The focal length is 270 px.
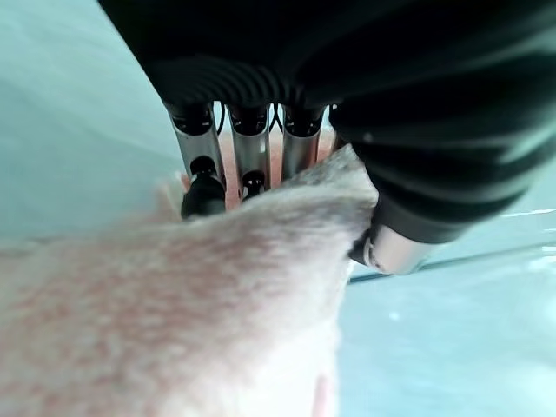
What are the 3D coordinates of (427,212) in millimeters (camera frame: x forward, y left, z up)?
(70, -37, 3)

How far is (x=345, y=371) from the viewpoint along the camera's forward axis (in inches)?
12.66

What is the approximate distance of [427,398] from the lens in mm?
352

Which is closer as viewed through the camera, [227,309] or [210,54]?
[210,54]

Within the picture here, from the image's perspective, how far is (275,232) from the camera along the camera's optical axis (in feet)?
0.359

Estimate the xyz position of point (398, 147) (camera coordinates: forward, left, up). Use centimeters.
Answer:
(5.9, -2.5, 1.7)

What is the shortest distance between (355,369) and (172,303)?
0.973 feet

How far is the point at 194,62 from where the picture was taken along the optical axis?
0.073m

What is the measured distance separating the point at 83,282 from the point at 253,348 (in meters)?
0.085

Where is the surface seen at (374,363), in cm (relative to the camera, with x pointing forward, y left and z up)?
(33.8, -11.3, -17.4)

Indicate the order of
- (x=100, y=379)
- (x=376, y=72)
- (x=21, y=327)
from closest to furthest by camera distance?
1. (x=376, y=72)
2. (x=100, y=379)
3. (x=21, y=327)

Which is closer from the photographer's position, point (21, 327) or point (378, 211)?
point (378, 211)

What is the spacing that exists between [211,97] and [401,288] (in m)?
0.336

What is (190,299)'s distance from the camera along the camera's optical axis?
0.343 feet

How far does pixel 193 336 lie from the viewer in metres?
0.100

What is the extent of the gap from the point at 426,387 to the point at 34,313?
0.417 m

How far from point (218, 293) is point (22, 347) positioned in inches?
3.21

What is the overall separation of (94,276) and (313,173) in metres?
0.114

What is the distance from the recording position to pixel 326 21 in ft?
0.161

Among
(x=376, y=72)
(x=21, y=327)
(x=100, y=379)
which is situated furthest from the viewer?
(x=21, y=327)

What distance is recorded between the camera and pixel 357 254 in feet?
0.391

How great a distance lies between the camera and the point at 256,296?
0.370 feet

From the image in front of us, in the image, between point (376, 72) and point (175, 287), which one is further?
point (175, 287)
